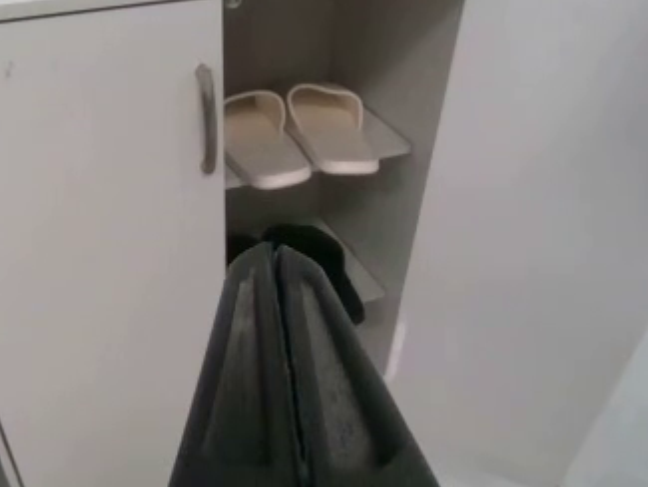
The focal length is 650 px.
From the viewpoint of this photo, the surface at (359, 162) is 0.668m away.
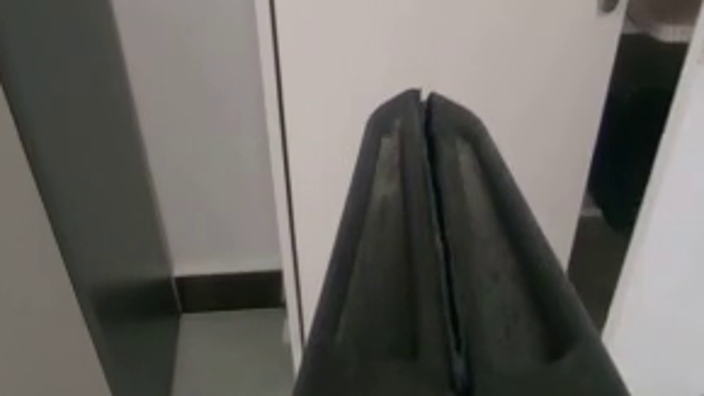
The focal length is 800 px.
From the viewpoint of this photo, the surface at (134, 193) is 0.865m away.
